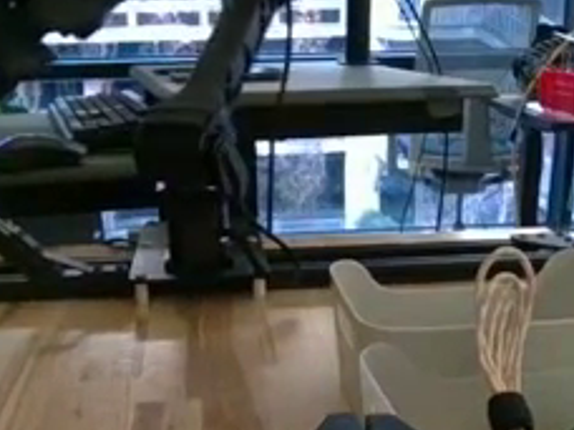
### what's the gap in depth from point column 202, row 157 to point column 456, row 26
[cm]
About 251.8 cm

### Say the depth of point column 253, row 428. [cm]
About 50.3 cm

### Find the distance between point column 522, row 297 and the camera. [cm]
About 43.3 cm

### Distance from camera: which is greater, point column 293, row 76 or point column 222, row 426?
Point column 293, row 76

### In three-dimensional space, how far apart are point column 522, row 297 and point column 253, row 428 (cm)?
About 18.6 cm

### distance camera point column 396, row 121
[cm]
About 114.2 cm

